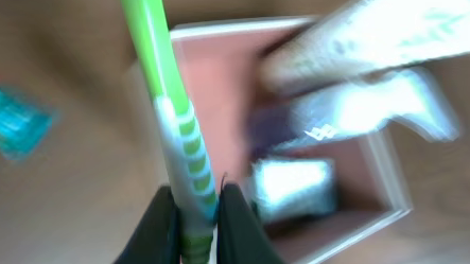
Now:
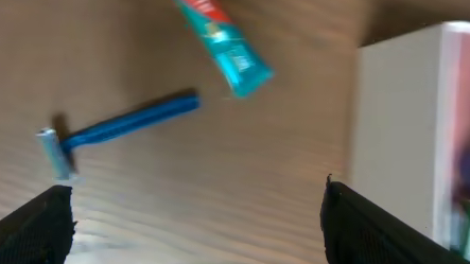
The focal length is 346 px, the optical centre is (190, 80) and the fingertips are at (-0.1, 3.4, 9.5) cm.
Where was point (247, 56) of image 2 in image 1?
[18, 115]
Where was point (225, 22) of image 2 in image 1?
out of view
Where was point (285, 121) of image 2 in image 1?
[82, 158]
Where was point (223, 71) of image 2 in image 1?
out of view
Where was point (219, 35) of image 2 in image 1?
out of view
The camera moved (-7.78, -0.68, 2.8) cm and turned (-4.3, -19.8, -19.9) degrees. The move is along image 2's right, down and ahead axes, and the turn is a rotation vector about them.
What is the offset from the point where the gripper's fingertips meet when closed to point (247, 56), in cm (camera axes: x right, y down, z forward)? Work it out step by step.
Match in image 1: (18, 115)
Lens distortion: small
With the camera's turn undone = (18, 115) rotated by (4.3, 19.8, 19.9) degrees = (151, 52)
Disparity in x = 151 − 247 = -96 px
Pixels from centre = 151 − 190 = -39 px
Depth = (focal length × move right − pixels from centre × move ahead) ÷ disparity = (346 × (-7.78) − (-39) × 2.8) ÷ (-96) = (-2691.88 − (-109.2)) ÷ (-96) = -2582.68 ÷ (-96) = 26.9 cm
Right of the camera = (x − centre x) × depth ÷ focal length = (247 − 190) × 26.9 ÷ 346 = 4.4 cm
Down from the camera = (y − centre y) × depth ÷ focal length = (56 − 80) × 26.9 ÷ 346 = -1.9 cm
From the fingertips = (right, down, depth) − fingertips = (4.4, -1.9, 26.9) − (-0.1, 3.4, 9.5) = (4.5, -5.3, 17.4) cm
Between the fingers? no
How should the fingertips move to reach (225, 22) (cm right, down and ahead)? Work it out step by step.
Match in image 1: out of view, so can't triangulate
Estimated depth ≈ 26.4 cm
Right of the camera = (x − centre x) × depth ÷ focal length = (225 − 190) × 26.4 ÷ 346 = 2.7 cm
Down from the camera = (y − centre y) × depth ÷ focal length = (22 − 80) × 26.4 ÷ 346 = -4.4 cm
From the fingertips = (right, down, depth) − fingertips = (2.7, -4.4, 26.4) − (-0.1, 3.4, 9.5) = (2.8, -7.8, 16.9) cm
Between the fingers? no
